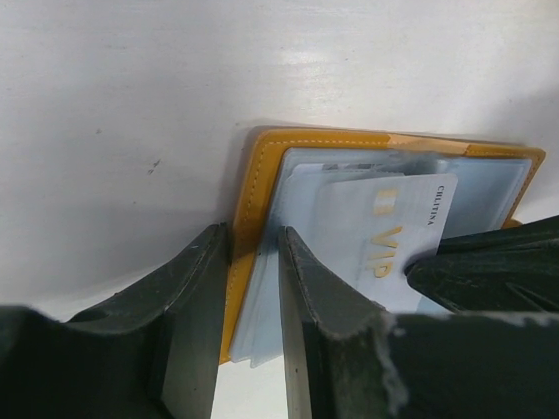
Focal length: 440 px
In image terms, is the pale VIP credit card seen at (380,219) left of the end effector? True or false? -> False
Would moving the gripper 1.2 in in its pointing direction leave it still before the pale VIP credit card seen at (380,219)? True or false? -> False
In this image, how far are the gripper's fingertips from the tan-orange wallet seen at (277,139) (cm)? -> The gap from the gripper tips to the tan-orange wallet seen at (277,139) is around 3 cm.
